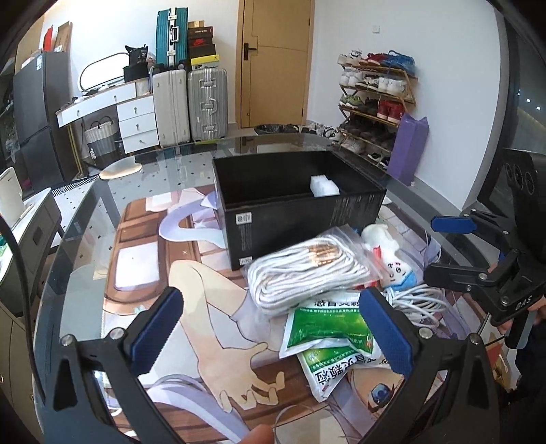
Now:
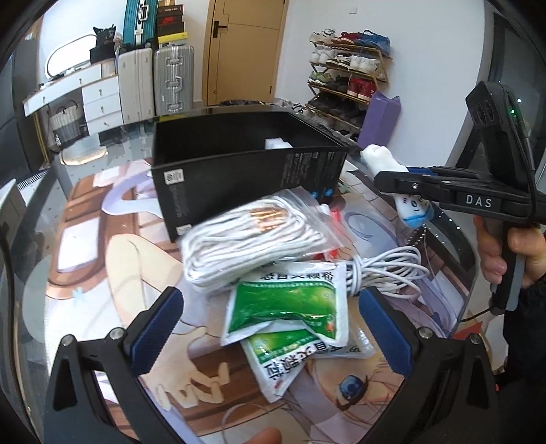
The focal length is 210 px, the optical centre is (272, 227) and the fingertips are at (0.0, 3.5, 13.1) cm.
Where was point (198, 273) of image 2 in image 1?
[268, 299]
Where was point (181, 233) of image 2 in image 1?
[242, 263]
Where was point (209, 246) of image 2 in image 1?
[273, 276]
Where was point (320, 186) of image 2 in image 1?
[362, 223]
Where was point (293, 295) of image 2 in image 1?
[340, 319]
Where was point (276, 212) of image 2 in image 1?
[330, 249]
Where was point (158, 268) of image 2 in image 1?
[222, 293]
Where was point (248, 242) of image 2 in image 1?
[308, 274]
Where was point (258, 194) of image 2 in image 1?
[313, 232]
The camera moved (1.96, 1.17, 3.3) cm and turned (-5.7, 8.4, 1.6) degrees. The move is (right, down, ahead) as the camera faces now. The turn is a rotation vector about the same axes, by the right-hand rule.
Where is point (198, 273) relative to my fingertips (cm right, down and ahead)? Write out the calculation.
In image 1: (268, 299)
Lens distortion: too large to triangulate
Depth by eye ~ 12.4 cm
Right of the camera ~ -4.6 cm
Down from the camera ~ 2.9 cm
From the fingertips = (right, down, depth) - fingertips = (-4.6, 2.9, 12.4) - (0.0, 3.5, 13.1) = (-4.6, -0.6, -0.7) cm
Between the fingers? maybe
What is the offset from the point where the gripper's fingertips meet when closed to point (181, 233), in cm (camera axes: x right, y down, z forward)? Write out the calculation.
In image 1: (242, 263)
Lens distortion: too large to triangulate
Depth by eye ~ 16.6 cm
Right of the camera ~ -7.7 cm
Down from the camera ~ 0.5 cm
From the fingertips = (right, down, depth) - fingertips = (-7.7, 0.5, 16.6) - (0.0, 3.5, 13.1) = (-7.7, -3.0, 3.5) cm
Between the fingers? no
